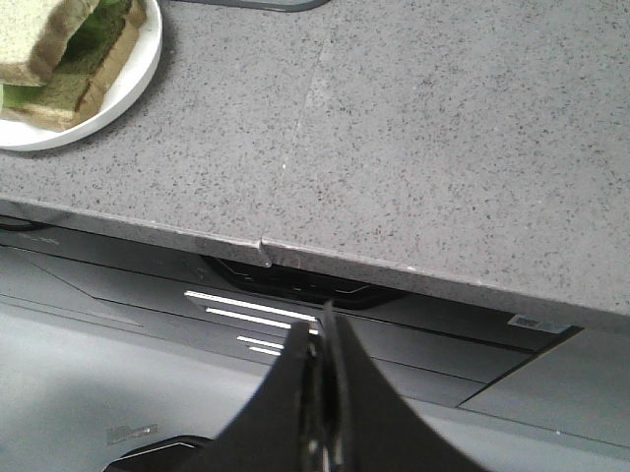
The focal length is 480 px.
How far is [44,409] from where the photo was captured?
1.133 m

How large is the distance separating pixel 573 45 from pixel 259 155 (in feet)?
0.782

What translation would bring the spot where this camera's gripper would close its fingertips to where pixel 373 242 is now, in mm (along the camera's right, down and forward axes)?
(36, -21, 186)

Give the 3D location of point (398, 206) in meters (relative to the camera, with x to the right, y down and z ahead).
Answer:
(0.055, -0.011, 0.311)

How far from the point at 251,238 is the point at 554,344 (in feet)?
1.050

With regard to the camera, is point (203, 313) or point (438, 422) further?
point (438, 422)

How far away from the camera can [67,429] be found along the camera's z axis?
3.642 feet

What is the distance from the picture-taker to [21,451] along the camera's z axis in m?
1.095

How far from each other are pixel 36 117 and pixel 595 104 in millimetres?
389

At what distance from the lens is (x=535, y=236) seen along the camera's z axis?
293mm

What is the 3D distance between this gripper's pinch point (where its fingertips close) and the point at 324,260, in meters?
0.193

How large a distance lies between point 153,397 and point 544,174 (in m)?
1.048

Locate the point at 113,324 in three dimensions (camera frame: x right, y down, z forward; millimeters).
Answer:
(-443, 222, 1091)

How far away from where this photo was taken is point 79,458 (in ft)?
3.547

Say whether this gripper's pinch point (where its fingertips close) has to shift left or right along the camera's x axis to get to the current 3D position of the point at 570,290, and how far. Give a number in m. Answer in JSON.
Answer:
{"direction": "right", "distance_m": 0.143}

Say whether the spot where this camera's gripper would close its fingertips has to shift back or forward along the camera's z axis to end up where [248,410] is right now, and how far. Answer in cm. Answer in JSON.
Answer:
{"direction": "back", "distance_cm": 3.9}

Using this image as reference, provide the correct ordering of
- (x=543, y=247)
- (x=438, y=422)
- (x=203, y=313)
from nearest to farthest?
1. (x=543, y=247)
2. (x=203, y=313)
3. (x=438, y=422)

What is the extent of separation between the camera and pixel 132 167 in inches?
13.68

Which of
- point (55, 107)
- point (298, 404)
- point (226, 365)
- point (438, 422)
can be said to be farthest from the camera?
point (226, 365)

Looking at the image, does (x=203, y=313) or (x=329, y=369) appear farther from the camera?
(x=203, y=313)

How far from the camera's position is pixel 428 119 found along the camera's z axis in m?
0.338

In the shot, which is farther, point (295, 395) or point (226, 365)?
point (226, 365)

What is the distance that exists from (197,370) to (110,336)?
23.7 cm

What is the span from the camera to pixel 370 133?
33.8 cm

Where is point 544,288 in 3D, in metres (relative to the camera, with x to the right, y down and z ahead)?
(0.133, 0.037, 0.279)

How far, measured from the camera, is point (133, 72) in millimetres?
380

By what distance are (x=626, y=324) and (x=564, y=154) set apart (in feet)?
0.359
